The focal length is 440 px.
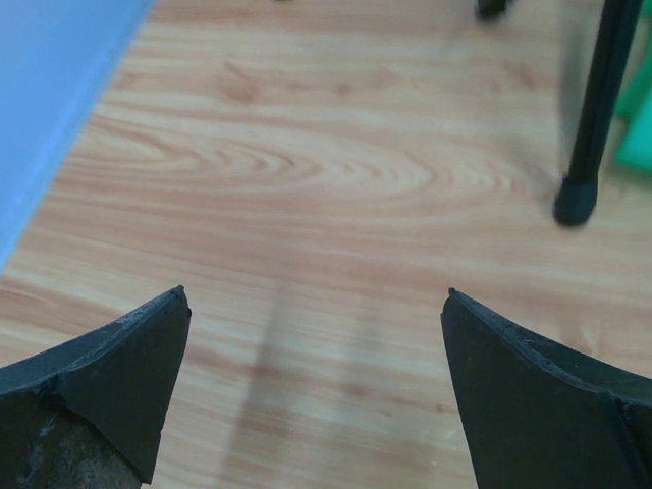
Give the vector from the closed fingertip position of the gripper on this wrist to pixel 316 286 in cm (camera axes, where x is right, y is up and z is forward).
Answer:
(-0.2, -0.4, 8.5)

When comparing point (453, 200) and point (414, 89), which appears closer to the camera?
point (453, 200)

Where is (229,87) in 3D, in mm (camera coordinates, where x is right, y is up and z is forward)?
(-68, 111, 310)

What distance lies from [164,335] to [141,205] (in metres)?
0.17

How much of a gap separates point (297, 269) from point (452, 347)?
11.8 cm

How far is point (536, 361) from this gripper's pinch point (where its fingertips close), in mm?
75

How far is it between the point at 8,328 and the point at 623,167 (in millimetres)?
357

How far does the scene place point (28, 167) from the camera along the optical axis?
31.1 cm

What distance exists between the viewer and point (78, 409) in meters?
0.08

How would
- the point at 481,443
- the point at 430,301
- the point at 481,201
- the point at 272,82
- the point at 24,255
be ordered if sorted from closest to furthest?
the point at 481,443, the point at 430,301, the point at 481,201, the point at 24,255, the point at 272,82

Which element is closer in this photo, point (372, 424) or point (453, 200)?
point (372, 424)

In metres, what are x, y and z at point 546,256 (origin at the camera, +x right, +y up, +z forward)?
(0.113, -0.006, 0.226)

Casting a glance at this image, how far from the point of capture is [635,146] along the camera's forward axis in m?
0.21

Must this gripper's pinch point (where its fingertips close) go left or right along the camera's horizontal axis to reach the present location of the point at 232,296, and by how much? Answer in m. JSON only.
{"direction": "left", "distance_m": 0.047}

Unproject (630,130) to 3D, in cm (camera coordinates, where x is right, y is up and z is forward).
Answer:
(14.5, 5.4, 21.0)

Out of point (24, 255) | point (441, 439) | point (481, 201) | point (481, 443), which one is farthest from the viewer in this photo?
point (24, 255)

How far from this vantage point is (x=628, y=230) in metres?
0.23

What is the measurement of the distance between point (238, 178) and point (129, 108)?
0.11m

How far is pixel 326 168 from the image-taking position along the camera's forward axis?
26.8cm

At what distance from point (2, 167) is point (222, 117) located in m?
0.16

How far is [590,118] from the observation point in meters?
0.20

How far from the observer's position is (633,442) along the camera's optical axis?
0.06 metres

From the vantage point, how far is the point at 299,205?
0.26 m

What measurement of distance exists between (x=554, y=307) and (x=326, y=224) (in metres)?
0.12

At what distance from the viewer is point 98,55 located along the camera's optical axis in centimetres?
35.2

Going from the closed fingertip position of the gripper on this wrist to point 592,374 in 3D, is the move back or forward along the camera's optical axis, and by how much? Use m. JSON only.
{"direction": "back", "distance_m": 0.066}
